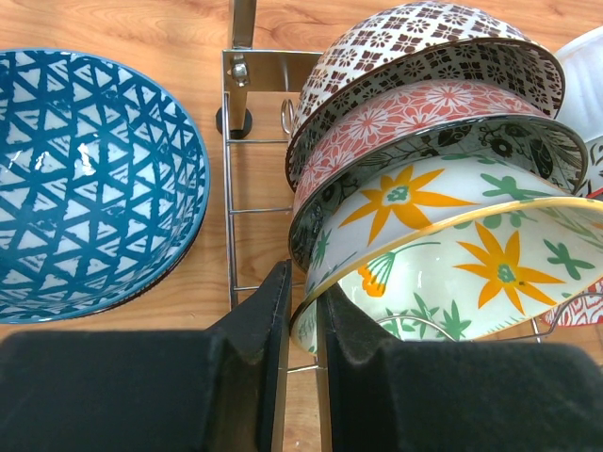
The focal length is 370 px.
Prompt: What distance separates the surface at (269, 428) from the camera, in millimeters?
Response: 74

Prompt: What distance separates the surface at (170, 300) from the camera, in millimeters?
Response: 205

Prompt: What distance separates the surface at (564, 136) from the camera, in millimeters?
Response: 116

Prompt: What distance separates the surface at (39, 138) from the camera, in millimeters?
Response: 175

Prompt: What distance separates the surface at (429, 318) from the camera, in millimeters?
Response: 173

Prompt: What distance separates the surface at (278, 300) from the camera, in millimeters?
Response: 104

